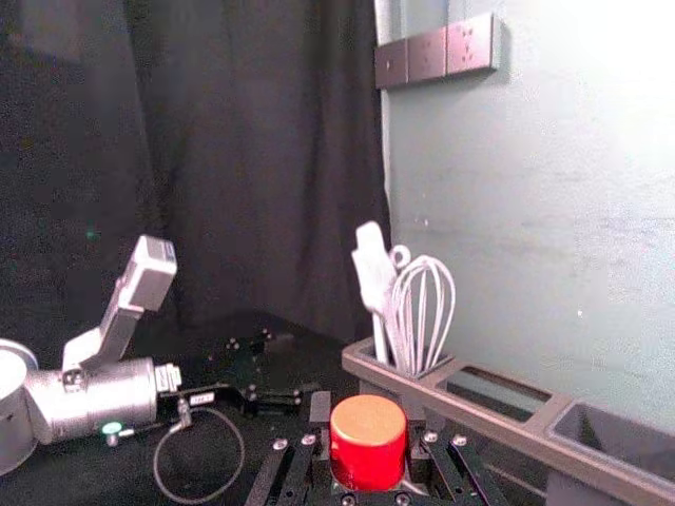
hey which is further back, the surface at (589,406) or the surface at (509,238)

surface at (509,238)

Give an estimate of the distance between the surface at (363,241) and the surface at (261,34). Give it in centimetres.

62.2

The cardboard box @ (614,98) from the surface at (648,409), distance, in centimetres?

cardboard box not found

